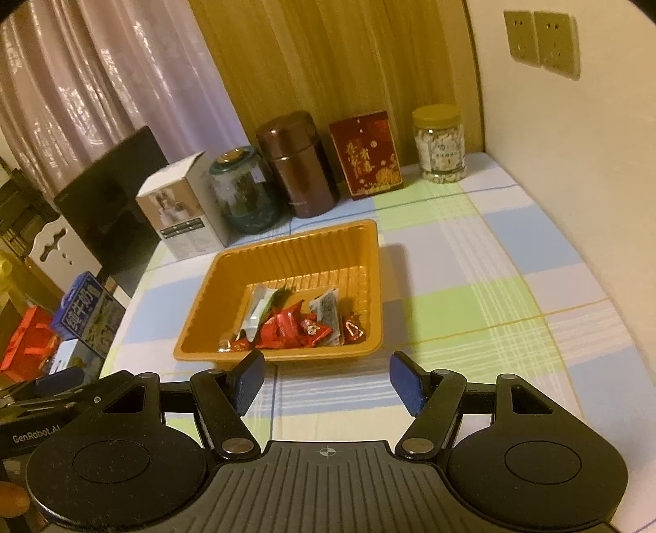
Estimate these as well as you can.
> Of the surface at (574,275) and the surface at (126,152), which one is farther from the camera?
the surface at (126,152)
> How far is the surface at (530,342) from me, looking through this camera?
approx. 30.0 cm
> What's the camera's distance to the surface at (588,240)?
approx. 32.3 cm
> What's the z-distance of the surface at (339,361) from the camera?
approx. 36.4 cm
